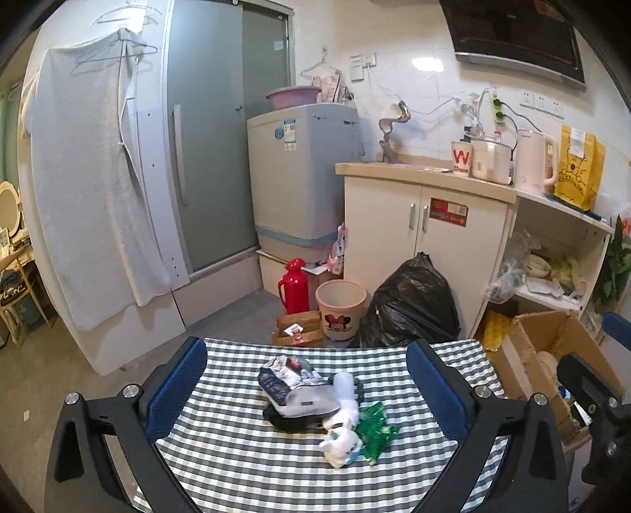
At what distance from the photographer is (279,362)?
34.6cm

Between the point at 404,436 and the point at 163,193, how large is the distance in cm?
123.4

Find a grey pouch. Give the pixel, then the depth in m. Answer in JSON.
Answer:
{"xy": [312, 403], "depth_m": 0.265}

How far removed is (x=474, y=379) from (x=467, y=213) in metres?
0.603

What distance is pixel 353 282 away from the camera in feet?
3.906

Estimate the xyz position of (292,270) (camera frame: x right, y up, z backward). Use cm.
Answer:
(-6.3, 0.4, -112.0)

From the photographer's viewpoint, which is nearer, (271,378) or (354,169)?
(271,378)

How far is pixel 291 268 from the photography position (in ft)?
3.655

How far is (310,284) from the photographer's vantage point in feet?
4.039

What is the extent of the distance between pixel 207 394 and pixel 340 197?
103.4 cm

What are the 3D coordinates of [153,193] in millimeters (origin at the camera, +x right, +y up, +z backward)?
(-707, 359, -927)

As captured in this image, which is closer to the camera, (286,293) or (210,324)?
(286,293)

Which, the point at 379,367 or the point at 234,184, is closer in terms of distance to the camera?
the point at 379,367

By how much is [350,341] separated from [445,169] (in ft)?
3.265

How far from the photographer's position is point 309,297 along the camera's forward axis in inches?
49.16

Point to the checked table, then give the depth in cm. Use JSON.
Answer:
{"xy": [237, 466], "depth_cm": 24.2}

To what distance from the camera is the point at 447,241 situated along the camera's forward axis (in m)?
0.794

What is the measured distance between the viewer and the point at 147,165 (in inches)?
33.72

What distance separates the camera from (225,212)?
1273mm
